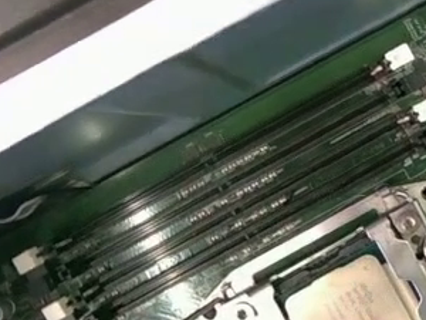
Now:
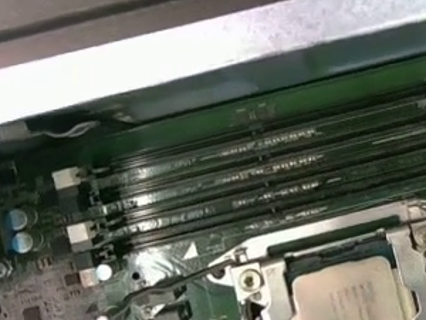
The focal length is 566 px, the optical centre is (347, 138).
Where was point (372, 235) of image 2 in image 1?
[353, 235]
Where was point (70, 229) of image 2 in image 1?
[45, 311]
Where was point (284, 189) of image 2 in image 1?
[253, 213]
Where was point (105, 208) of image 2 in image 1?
[79, 279]
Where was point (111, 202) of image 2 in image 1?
[83, 272]
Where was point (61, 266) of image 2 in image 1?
out of view
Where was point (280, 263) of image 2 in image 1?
[268, 288]
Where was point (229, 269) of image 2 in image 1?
[219, 307]
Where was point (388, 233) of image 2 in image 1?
[368, 230]
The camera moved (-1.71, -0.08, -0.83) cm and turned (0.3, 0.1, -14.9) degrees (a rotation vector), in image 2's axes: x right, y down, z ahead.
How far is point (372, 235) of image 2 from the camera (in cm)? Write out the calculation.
Match in image 1: (353, 235)
Lens distortion: small
Corrected for the turn = (353, 235) rotated by (-0.3, -0.1, 14.9) degrees = (326, 236)
Parallax in x = 326 − 372 = -46 px
Pixels from centre = 326 − 347 = -21 px
Depth = (focal length × move right − pixels from centre × move ahead) / parallax = (566 × (-1.71) − (-21) × (-0.83)) / (-46) = (-967.86 − 17.43) / (-46) = -985.29 / (-46) = 21.4 cm
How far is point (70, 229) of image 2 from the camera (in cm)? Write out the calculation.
Match in image 1: (45, 311)
Lens distortion: small
Corrected for the turn = (45, 311) rotated by (-0.3, -0.1, 14.9) degrees = (9, 231)
Parallax in x = 9 − 70 = -61 px
Pixels from centre = 9 − 347 = -338 px
Depth = (focal length × move right − pixels from centre × move ahead) / parallax = (566 × (-1.71) − (-338) × (-0.83)) / (-61) = (-967.86 − 280.54) / (-61) = -1248.4 / (-61) = 20.5 cm
